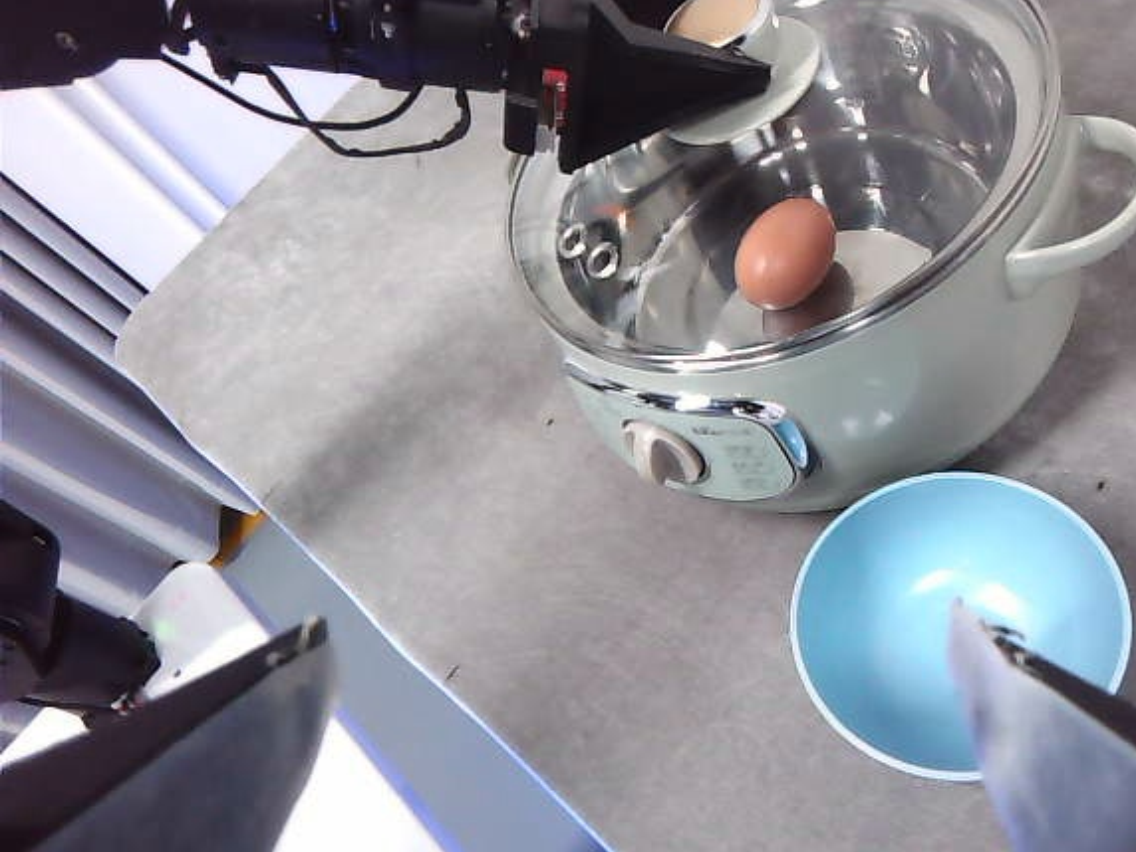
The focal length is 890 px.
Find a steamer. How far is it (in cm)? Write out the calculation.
Position in the image: (874, 396)
Edge pixels: (583, 409), (1061, 102)
Size in pixels = sqrt((1061 - 583)**2 + (409 - 102)**2) = 568 px
Real size ~ 22.1 cm
Depth = focal length * real size / size in pixels = 890 * 22.1 / 568 = 34.6 cm
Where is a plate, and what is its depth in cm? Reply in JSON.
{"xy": [936, 594], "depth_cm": 38.5}
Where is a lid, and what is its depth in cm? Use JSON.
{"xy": [936, 116], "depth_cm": 42.7}
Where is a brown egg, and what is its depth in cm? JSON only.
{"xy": [785, 249], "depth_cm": 41.7}
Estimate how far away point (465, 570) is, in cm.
50.8
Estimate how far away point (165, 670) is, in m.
0.555
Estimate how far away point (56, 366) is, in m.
1.479
